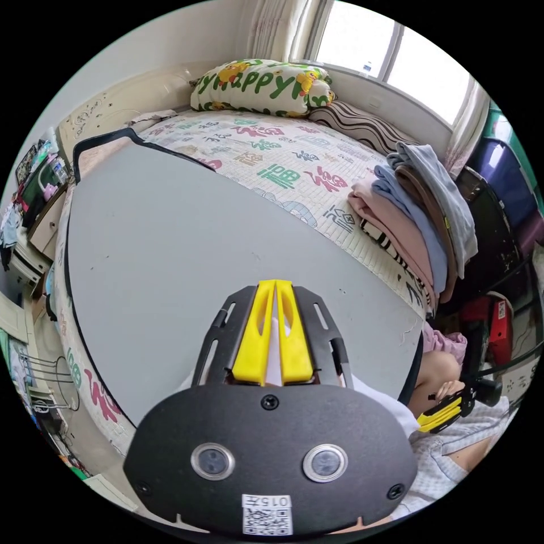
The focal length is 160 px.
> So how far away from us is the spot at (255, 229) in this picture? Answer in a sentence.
The camera is 0.295m from the spot at (255, 229).
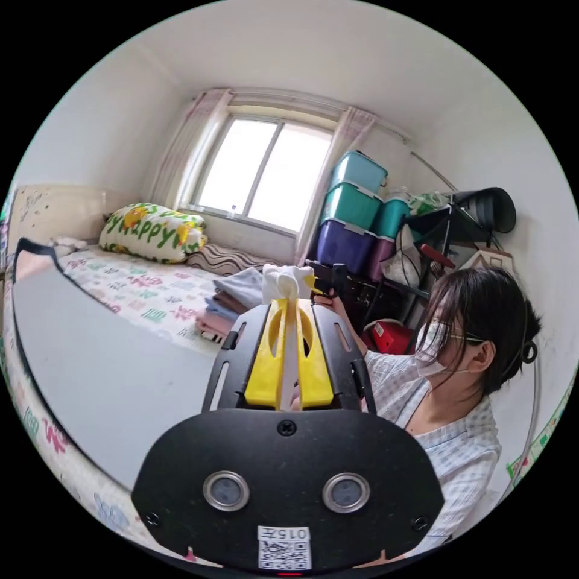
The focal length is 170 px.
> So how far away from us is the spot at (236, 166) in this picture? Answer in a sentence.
The camera is 1.903m from the spot at (236, 166).
